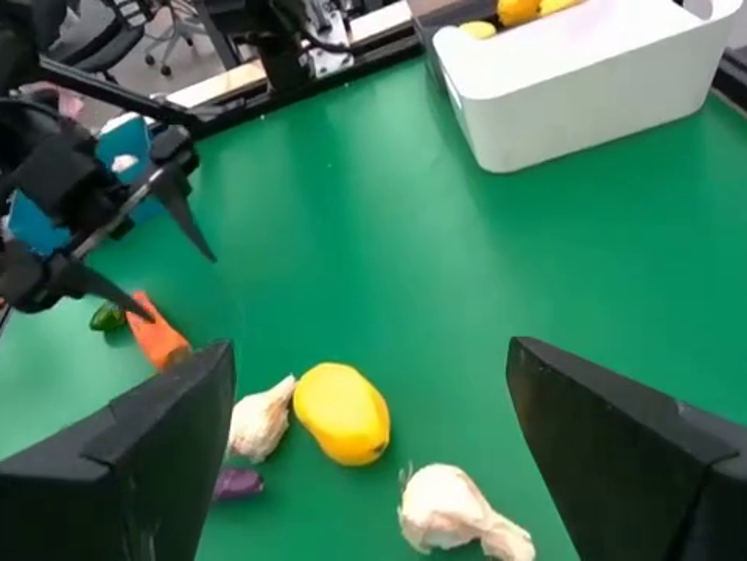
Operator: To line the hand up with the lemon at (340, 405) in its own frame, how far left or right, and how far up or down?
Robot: Right: 0.3 centimetres; down: 11.9 centimetres.
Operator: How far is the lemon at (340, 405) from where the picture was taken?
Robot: 29.6 centimetres.
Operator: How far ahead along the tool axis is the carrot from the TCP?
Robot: 26.7 centimetres.
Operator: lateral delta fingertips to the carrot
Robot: Left: 13.3 centimetres.
